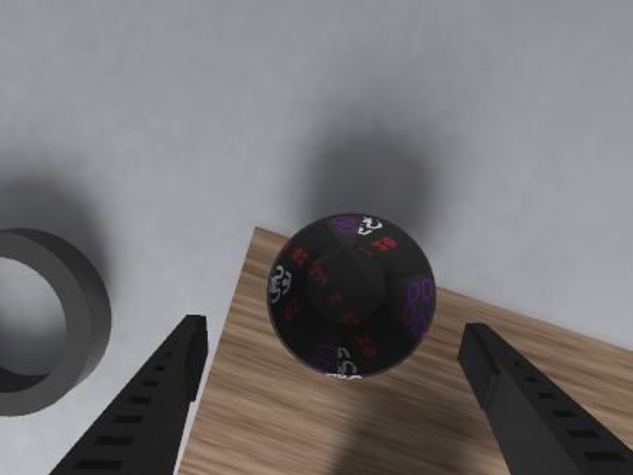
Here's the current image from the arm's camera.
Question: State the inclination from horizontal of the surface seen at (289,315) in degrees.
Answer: 59 degrees

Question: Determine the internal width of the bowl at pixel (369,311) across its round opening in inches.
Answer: 3.1 inches

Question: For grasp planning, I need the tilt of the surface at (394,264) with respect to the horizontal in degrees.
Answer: 58 degrees

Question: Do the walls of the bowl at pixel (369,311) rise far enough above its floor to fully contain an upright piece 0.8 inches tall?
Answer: yes

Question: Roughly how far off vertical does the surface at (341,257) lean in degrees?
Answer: 90 degrees

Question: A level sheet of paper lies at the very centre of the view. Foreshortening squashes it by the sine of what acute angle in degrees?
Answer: 85 degrees

